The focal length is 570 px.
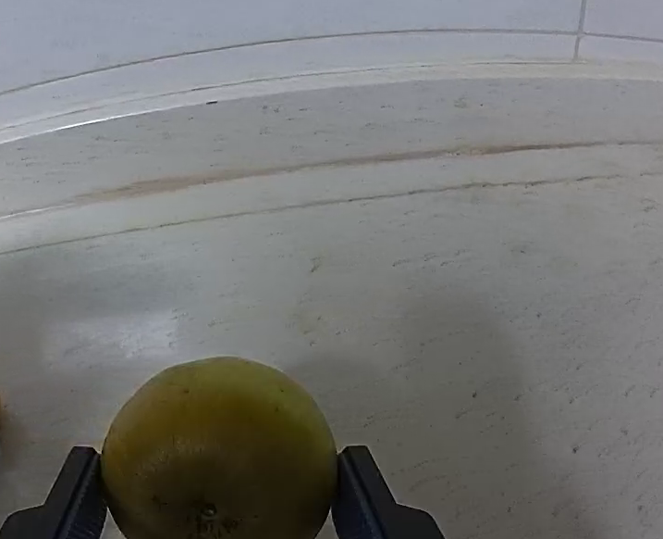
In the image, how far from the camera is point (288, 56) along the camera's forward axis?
9.71 inches

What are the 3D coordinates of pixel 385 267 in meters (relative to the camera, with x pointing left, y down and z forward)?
(-0.021, -0.001, 0.227)

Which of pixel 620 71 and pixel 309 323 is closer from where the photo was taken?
pixel 309 323

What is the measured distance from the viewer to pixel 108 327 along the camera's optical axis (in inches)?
7.98

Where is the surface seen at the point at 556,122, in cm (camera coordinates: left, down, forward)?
(-12.4, -7.9, 28.5)

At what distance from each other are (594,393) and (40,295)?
0.719 ft

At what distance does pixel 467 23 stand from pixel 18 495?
0.901 ft

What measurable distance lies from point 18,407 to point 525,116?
0.885ft

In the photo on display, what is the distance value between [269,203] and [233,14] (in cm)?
8.7

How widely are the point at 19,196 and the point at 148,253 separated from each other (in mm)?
81

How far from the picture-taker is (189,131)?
0.248m

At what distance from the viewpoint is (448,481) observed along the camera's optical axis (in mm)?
162

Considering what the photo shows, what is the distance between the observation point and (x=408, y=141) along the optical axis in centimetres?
27.5

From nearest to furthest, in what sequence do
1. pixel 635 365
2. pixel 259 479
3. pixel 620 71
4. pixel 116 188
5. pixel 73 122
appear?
pixel 259 479 < pixel 635 365 < pixel 73 122 < pixel 116 188 < pixel 620 71

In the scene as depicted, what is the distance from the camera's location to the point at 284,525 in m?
0.100

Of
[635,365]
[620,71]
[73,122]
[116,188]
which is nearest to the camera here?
[635,365]

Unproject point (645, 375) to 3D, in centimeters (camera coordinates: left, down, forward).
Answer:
(-12.1, 3.7, 18.9)

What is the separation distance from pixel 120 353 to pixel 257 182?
0.109 metres

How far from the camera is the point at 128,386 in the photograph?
183mm

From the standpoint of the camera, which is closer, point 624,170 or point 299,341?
point 299,341

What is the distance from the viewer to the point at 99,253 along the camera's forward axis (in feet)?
0.763

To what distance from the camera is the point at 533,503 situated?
0.512ft

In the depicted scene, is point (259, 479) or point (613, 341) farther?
point (613, 341)
